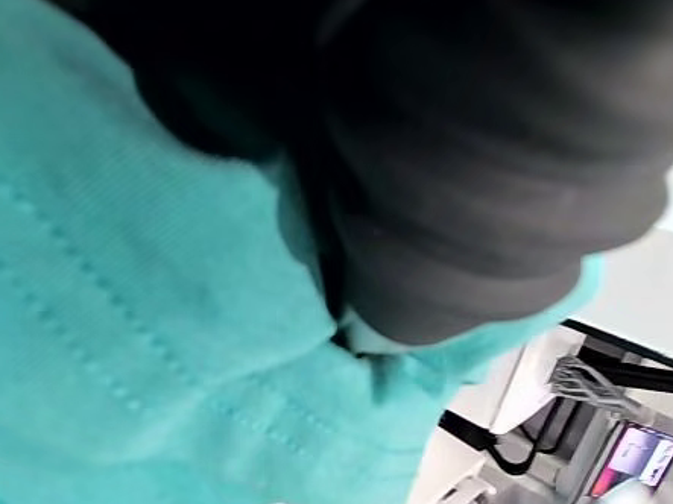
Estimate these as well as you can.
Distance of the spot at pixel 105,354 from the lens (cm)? Somewhere near 7.3 cm.
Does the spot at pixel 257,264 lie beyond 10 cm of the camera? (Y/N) N
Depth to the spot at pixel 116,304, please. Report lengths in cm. I'd say 7.2 cm.
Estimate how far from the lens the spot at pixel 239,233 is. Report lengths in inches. It's roughly 2.9 in from the lens.
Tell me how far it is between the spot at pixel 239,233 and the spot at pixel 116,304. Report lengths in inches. I'd say 0.9 in.
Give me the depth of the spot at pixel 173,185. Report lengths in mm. I'd say 69 mm.
